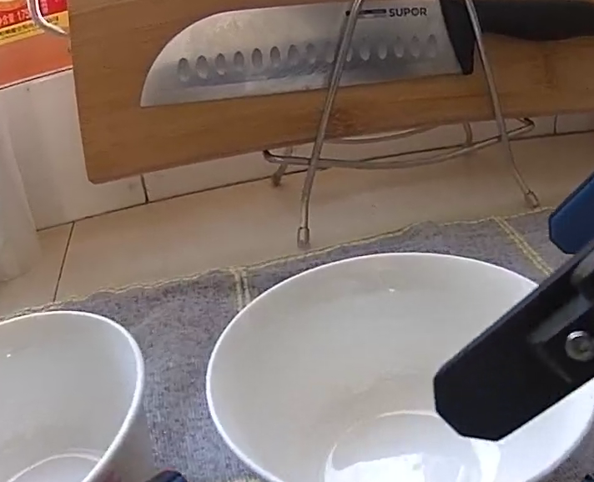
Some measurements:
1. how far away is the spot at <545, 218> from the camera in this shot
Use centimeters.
34.4 cm
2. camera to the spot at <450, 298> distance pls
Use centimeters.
21.0 cm
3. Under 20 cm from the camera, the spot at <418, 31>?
no
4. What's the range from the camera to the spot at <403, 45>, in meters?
0.340 m
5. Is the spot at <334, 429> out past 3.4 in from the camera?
yes
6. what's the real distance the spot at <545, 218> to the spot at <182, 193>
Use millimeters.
243 mm
